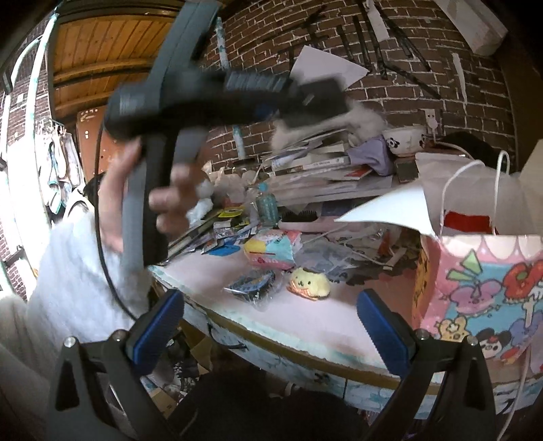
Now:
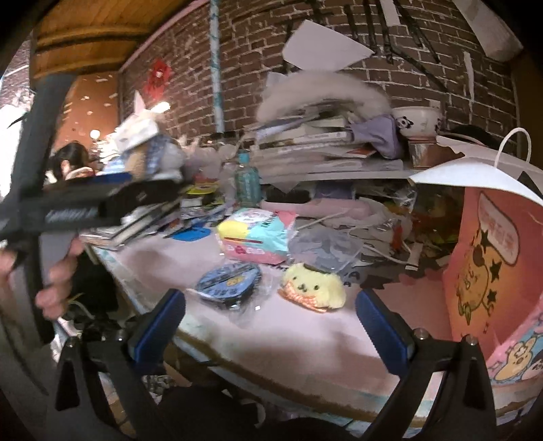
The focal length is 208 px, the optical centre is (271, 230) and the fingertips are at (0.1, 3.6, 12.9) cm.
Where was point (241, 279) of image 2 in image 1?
[261, 279]
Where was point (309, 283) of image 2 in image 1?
[305, 280]
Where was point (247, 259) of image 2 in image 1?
[266, 266]
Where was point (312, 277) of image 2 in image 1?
[307, 276]
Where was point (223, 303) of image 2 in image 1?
[248, 294]
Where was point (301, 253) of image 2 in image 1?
[305, 261]
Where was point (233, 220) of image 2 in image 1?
[255, 239]
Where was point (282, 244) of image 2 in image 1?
[289, 255]
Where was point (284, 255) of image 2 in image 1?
[292, 263]
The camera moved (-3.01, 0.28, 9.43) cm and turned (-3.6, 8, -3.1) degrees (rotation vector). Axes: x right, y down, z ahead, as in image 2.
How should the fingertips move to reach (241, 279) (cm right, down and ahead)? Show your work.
In image 1: (261, 279)
Lens distortion: small
Corrected for the turn = (261, 279) rotated by (3.6, -8, 3.1) degrees = (230, 265)
Shift in y = 265 − 279 = -14 px
Pixels from centre = 265 − 230 = 35 px
Depth = (focal length × move down − pixels from centre × move ahead) / shift = (208 × 0.28 − 35 × 9.43) / (-14) = (58.24 − 330.05) / (-14) = -271.81 / (-14) = 19.4 cm
Right of the camera = (x − centre x) × depth / focal length = (241 − 271) × 19.4 / 208 = -2.8 cm
Down from the camera = (y − centre y) × depth / focal length = (279 − 230) × 19.4 / 208 = 4.6 cm
From the fingertips = (right, down, depth) − fingertips = (-2.8, 4.6, 19.4) − (0.1, 3.6, 12.9) = (-2.9, 1.0, 6.5) cm
If I closed now, would that point be between the fingertips? no
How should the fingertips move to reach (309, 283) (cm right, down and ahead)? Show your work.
In image 1: (305, 280)
Lens distortion: small
Corrected for the turn = (305, 280) rotated by (3.6, -8, 3.1) degrees = (273, 267)
Shift in x = 273 − 309 = -36 px
Pixels from centre = 273 − 271 = 2 px
Depth = (focal length × move right − pixels from centre × move ahead) / shift = (208 × (-3.01) − 2 × 9.43) / (-36) = (-626.08 − 18.86) / (-36) = -644.94 / (-36) = 17.9 cm
Right of the camera ≈ 3.4 cm
Down from the camera ≈ 4.8 cm
From the fingertips = (right, down, depth) − fingertips = (3.4, 4.8, 17.9) − (0.1, 3.6, 12.9) = (3.3, 1.2, 5.0) cm
If I closed now, would that point be between the fingertips? no
